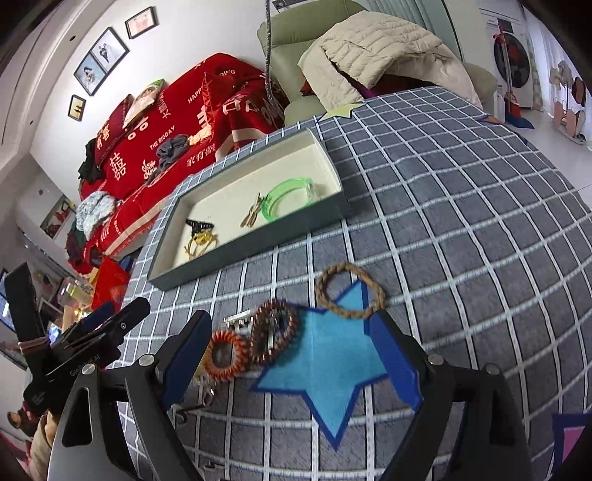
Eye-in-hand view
Estimate depth: the shallow tray at pixel (229,255).
a. 259 millimeters b. 963 millimeters c. 134 millimeters d. 499 millimeters
a
Give me the depth of the black clip at pixel (199,224).
a. 150 millimeters b. 101 millimeters c. 332 millimeters d. 223 millimeters
c
What's the camera's distance to the blue felt star at pixel (329,374)?
a. 151 millimeters b. 330 millimeters c. 720 millimeters d. 1573 millimeters
a
For this image, determine the depth of the silver clip at pixel (238,320).
a. 471 millimeters b. 217 millimeters
b
Tell me the distance between the blue felt star at pixel (329,374) and pixel (226,377).
a. 194 millimeters b. 91 millimeters
b
Roughly how much farther back than pixel (226,377) is pixel (226,151)?
a. 783 millimeters b. 384 millimeters
a
